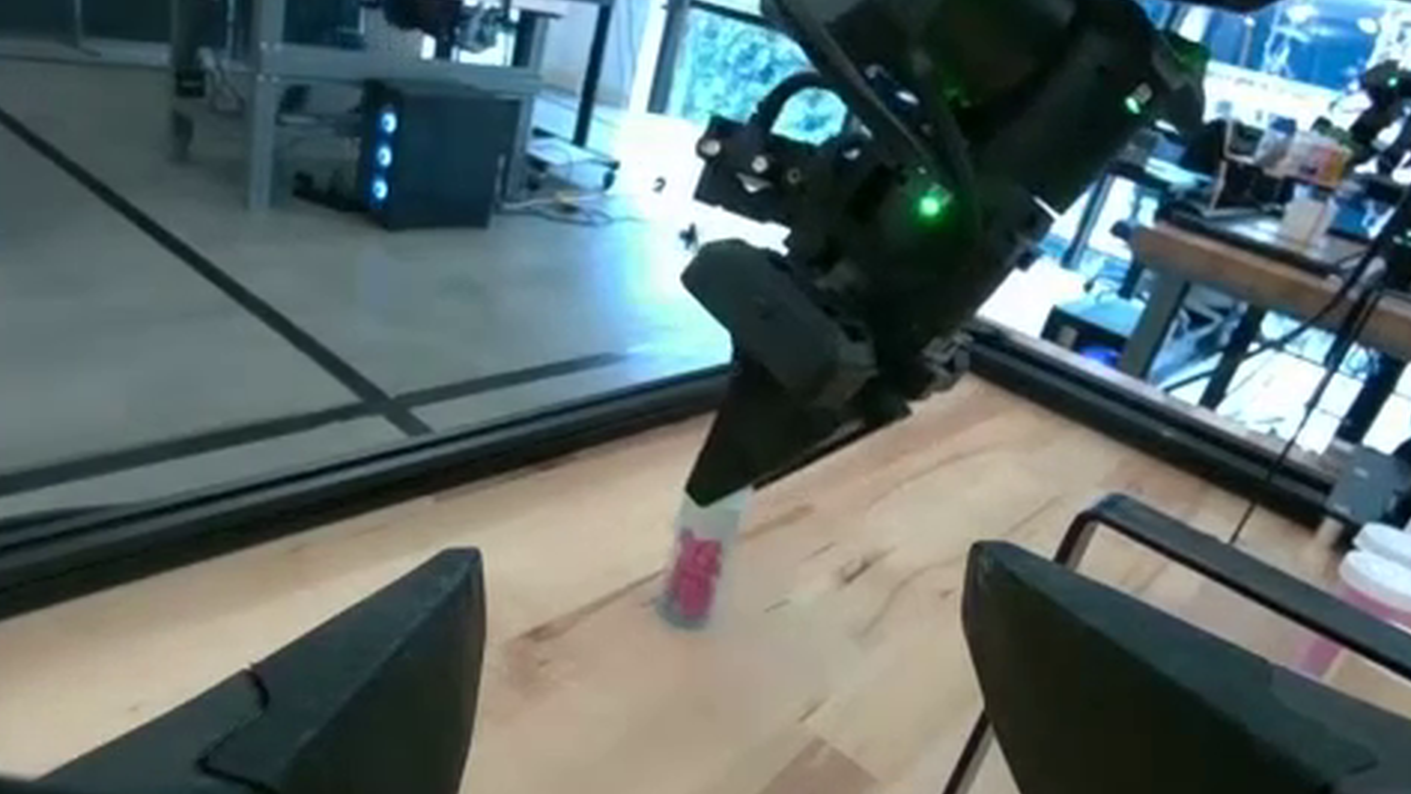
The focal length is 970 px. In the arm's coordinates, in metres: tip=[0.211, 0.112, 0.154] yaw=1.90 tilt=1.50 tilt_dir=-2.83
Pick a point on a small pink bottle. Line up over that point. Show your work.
Small pink bottle: at (696, 568)
Where the gripper would land: below the picture
Error right in the picture ~ 0.049 m
Error up in the picture ~ 0.236 m
Picture right, in the arm's axes = (cos(yaw), sin(yaw)) = (cos(1.90), sin(1.90)) = (-0.323, 0.946)
Picture up, in the arm's axes = (-sin(yaw), cos(yaw)) = (-0.946, -0.323)
Move = error right * picture right + error up * picture up = 0.049 * (-0.323, 0.946) + 0.236 * (-0.946, -0.323) = (-0.239, -0.030) m
New position = tip + move = (0.211, 0.112) + (-0.239, -0.030) = (-0.028, 0.082) m
Length of the move = sqrt((-0.239)**2 + (-0.030)**2) = 0.241 m
Lined up to begin with (within 0.02 m)? 0.241 >= 0.02, so no
